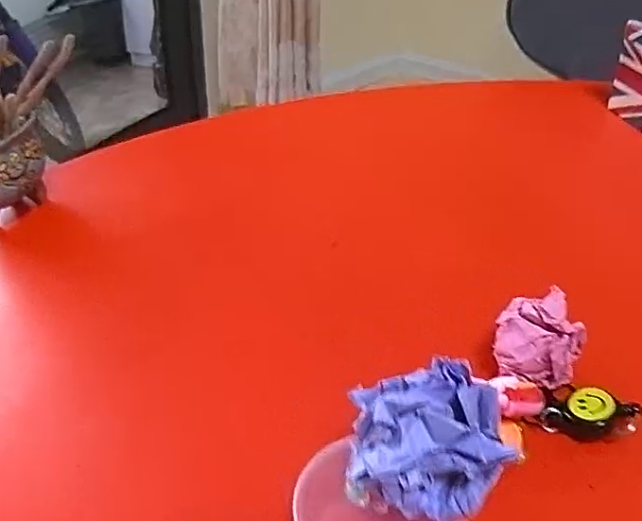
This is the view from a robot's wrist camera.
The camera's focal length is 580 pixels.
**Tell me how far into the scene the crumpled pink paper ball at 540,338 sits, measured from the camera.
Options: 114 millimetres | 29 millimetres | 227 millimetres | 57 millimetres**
227 millimetres

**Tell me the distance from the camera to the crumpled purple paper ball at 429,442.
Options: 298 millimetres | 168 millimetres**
168 millimetres

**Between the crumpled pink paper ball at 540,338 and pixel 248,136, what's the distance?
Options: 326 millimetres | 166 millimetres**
326 millimetres

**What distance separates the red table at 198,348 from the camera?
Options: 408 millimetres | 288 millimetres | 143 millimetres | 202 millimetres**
288 millimetres

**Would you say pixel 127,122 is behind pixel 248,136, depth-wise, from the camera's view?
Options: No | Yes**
Yes

